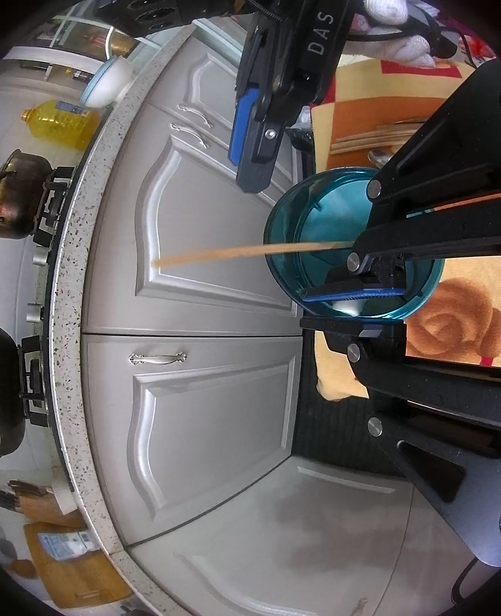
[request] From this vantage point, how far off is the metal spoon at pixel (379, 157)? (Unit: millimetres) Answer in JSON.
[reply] {"answer_mm": 220}
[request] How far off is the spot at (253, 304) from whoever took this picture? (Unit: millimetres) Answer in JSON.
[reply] {"answer_mm": 567}
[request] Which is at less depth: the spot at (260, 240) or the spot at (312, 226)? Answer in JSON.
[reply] {"answer": "spot at (312, 226)"}
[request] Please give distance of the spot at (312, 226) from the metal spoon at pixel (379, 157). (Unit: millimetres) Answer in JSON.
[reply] {"answer_mm": 172}
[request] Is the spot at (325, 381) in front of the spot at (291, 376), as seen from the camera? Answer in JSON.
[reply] {"answer": true}
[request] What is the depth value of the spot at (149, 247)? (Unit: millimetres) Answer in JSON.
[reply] {"answer_mm": 348}
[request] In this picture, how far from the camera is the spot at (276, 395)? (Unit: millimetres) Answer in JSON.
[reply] {"answer_mm": 658}
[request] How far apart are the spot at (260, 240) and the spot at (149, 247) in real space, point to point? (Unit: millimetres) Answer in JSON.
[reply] {"answer_mm": 313}
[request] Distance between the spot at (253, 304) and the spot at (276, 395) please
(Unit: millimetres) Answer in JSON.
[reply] {"answer_mm": 285}
